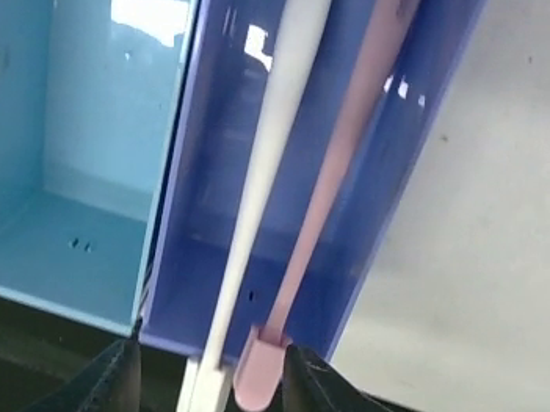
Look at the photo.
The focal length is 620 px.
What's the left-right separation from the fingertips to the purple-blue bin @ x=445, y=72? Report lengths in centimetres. Right 6.6 centimetres.
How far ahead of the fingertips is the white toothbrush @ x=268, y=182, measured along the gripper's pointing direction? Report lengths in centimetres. 8.8 centimetres.
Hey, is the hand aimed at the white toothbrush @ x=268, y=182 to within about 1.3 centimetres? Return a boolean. False
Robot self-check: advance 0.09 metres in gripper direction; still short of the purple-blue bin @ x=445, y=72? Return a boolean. False
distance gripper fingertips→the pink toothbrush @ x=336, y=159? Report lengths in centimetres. 10.0 centimetres.
